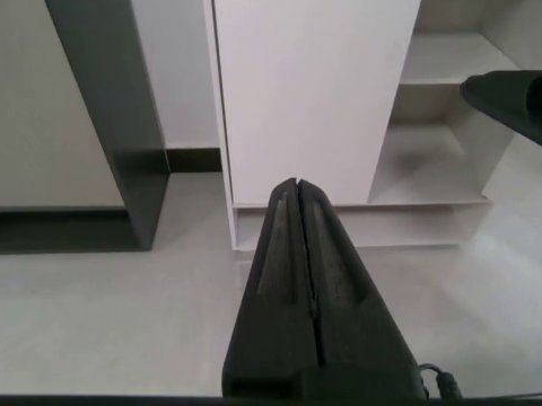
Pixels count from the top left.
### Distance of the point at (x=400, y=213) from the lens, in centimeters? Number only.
74.0

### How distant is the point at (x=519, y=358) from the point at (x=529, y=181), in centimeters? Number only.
27.6

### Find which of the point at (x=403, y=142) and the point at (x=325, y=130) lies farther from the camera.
point at (x=403, y=142)

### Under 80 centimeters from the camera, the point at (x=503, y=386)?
yep

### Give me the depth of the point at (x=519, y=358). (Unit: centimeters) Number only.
57.5

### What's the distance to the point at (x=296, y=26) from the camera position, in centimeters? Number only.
41.9

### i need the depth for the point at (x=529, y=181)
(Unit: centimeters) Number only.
55.7

